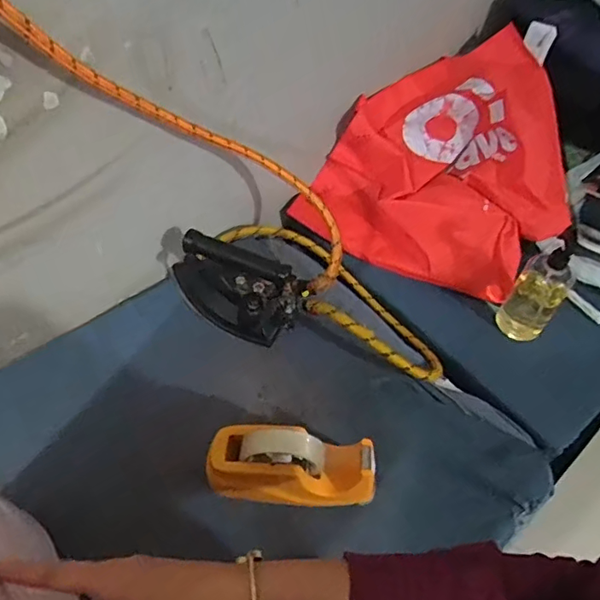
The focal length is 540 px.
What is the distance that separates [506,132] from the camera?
35.97 inches

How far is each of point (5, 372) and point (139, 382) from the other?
177 millimetres

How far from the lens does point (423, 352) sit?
0.837 metres

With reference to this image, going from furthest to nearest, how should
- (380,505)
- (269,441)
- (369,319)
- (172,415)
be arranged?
1. (369,319)
2. (172,415)
3. (380,505)
4. (269,441)

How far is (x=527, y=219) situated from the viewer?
926 millimetres

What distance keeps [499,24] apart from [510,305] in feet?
1.697

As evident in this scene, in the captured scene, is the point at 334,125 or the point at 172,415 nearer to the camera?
the point at 172,415

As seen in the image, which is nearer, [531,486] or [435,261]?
[531,486]

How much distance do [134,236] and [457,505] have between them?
0.559 metres

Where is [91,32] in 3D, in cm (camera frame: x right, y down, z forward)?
(-20.2, -25.9, 52.9)

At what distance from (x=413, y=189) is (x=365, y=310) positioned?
0.227 meters

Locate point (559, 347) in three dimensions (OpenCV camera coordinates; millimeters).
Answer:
(455, 84, 937)

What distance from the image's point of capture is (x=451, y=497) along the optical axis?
666mm

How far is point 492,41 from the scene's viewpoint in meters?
0.968

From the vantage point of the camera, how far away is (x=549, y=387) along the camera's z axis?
0.940 metres

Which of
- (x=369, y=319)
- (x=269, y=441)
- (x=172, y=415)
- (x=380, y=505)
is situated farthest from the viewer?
(x=369, y=319)

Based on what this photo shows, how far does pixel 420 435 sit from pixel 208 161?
478 mm

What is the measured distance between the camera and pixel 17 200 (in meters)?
0.597

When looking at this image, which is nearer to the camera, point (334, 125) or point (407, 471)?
point (407, 471)

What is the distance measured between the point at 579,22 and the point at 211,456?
938 millimetres

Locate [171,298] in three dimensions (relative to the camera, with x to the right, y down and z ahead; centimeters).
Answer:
(-19.6, -0.2, 82.9)

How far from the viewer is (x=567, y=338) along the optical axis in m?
0.932

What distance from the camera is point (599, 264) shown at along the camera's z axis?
925 millimetres
